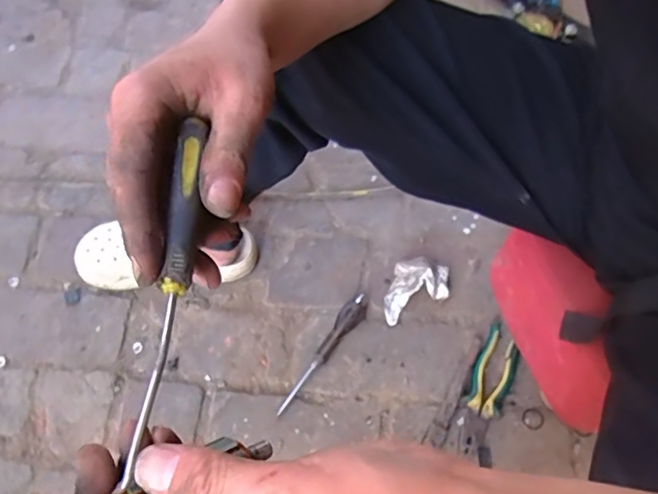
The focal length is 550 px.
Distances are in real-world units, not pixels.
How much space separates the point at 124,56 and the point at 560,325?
0.882 m

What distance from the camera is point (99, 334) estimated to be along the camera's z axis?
2.606 ft

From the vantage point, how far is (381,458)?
0.604 feet

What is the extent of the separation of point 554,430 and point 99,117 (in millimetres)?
868

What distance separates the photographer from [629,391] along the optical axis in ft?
1.334

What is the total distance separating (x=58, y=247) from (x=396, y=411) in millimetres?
563

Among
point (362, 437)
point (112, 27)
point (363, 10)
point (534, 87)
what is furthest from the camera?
point (112, 27)

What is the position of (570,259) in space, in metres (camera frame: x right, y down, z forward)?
(0.253, 0.013, 0.581)

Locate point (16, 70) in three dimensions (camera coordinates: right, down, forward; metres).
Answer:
(-0.572, -0.322, 1.011)

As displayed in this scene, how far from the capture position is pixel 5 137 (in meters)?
0.937

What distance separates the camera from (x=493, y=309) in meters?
0.811

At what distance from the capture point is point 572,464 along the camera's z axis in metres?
0.724

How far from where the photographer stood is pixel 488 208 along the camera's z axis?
538 mm

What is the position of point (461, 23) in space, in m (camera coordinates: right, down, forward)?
(0.116, -0.197, 0.486)

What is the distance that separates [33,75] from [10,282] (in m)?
0.413

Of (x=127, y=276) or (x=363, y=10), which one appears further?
(x=127, y=276)

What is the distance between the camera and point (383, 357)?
784mm

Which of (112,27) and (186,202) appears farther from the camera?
(112,27)

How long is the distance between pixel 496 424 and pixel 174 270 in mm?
628

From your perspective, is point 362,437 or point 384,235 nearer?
point 362,437

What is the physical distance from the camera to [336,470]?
0.584ft

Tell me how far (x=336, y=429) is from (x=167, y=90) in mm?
591

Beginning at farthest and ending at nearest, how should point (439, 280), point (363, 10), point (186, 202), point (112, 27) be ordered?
1. point (112, 27)
2. point (439, 280)
3. point (363, 10)
4. point (186, 202)
